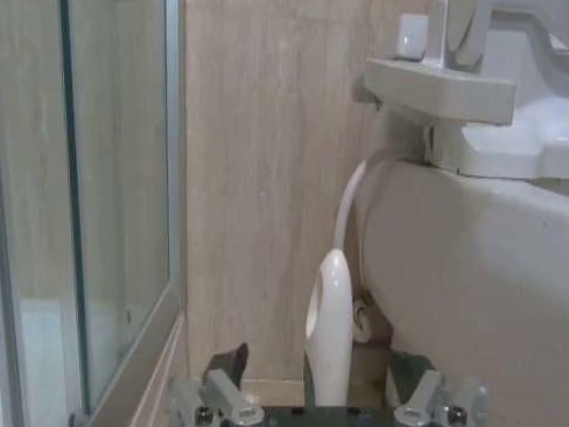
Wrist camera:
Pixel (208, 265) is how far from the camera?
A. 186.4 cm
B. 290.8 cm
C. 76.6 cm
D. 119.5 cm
C. 76.6 cm

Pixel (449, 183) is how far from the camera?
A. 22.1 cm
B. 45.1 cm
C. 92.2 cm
B. 45.1 cm

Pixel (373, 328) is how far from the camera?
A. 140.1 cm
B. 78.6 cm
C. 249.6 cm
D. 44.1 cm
B. 78.6 cm

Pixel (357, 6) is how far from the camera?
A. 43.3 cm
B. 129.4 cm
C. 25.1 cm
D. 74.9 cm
D. 74.9 cm

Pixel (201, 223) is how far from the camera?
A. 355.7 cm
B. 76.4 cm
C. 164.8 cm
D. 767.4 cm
B. 76.4 cm

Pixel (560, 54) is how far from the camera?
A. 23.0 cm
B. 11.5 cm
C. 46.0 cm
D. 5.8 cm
C. 46.0 cm

